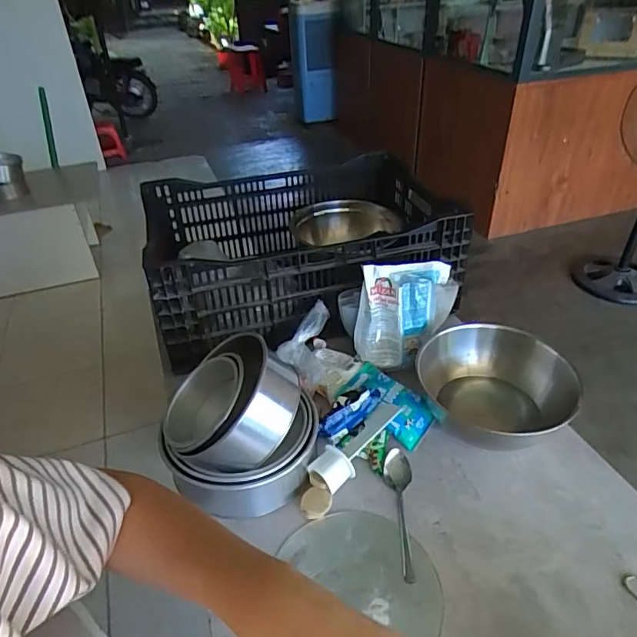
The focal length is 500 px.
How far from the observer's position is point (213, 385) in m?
0.740

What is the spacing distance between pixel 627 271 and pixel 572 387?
2027mm

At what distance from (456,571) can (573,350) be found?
163.3 cm

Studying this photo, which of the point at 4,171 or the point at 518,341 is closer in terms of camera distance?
the point at 518,341

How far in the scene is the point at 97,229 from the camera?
2.612 m

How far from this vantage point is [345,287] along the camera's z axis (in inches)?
36.16

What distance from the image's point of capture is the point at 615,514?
67.5cm

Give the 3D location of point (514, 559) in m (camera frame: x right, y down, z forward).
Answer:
(0.247, 0.304, 0.626)

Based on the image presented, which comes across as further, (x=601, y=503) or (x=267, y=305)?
(x=267, y=305)

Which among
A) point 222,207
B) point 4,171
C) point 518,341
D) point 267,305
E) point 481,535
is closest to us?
point 481,535

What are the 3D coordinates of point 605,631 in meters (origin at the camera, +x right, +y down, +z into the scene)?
(0.324, 0.354, 0.560)

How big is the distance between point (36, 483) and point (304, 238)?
2.744 ft

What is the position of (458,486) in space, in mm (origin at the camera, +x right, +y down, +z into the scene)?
(203, 243, 718)

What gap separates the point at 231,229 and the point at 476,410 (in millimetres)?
703

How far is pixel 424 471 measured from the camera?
0.743 metres

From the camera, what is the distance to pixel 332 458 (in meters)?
0.706

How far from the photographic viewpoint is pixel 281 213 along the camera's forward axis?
119.7 centimetres

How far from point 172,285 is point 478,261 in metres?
1.977

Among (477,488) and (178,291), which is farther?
(178,291)

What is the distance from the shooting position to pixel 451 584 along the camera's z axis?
606 millimetres

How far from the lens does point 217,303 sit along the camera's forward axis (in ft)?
2.840

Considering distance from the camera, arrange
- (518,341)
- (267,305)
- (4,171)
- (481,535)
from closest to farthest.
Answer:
(481,535)
(518,341)
(267,305)
(4,171)

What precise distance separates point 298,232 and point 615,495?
0.741m
